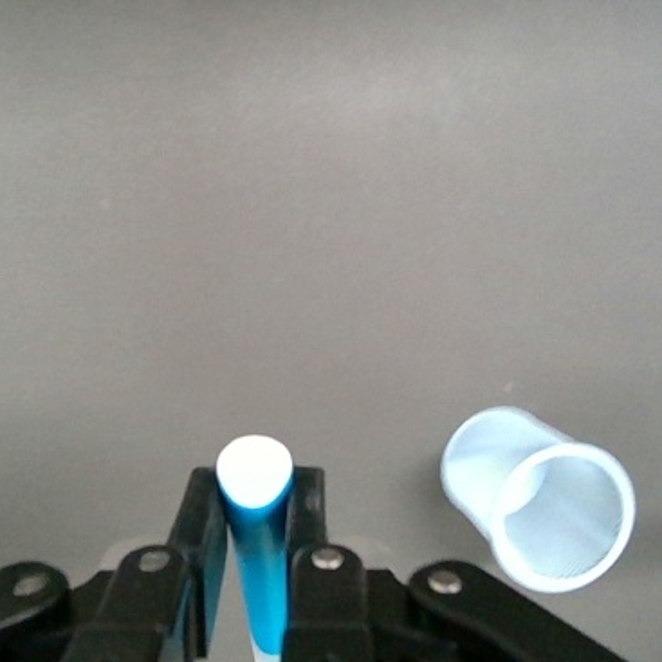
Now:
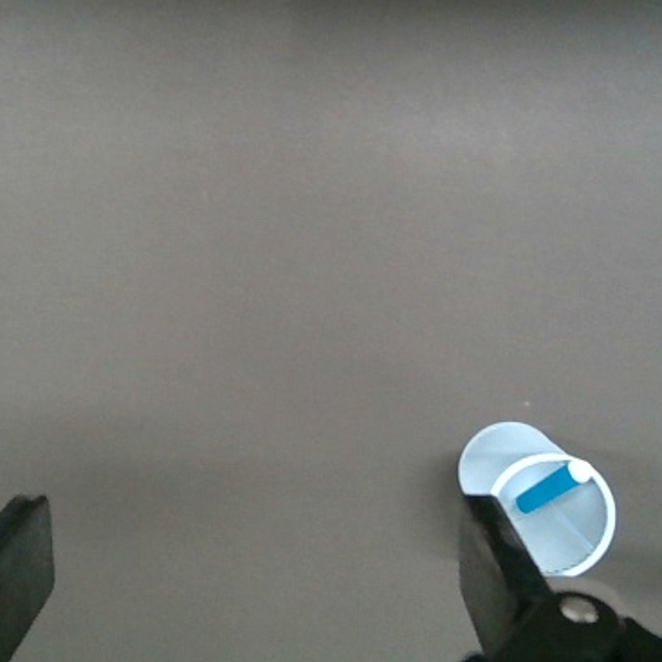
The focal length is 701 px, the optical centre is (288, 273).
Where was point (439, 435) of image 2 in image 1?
[416, 432]
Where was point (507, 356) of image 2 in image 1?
[481, 338]
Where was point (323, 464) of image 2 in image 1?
hidden
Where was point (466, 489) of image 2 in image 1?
[453, 492]
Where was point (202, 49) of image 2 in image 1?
[75, 25]
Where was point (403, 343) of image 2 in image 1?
[364, 343]
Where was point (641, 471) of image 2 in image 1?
[634, 437]
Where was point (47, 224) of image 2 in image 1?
out of view
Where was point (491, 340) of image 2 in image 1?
[461, 322]
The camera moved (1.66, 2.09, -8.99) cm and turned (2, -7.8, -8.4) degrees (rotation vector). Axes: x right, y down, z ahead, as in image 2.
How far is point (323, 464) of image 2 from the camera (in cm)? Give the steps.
In image 1: hidden, so can't triangulate
Depth: about 57.3 cm
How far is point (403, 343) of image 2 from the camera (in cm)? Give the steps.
In image 1: (364, 343)
Lens distortion: small
Without the rotation = (364, 343) rotated by (-2, 7.8, 8.4) degrees = (450, 387)
Shift in x = 450 - 403 = 47 px
Pixels from centre = 450 - 288 = 162 px
Depth = (focal length * move right - pixels from centre * move ahead) / shift = (701 * 1.66 - 162 * (-8.99)) / 47 = (1163.66 - (-1456.38)) / 47 = 2620.04 / 47 = 55.7 cm
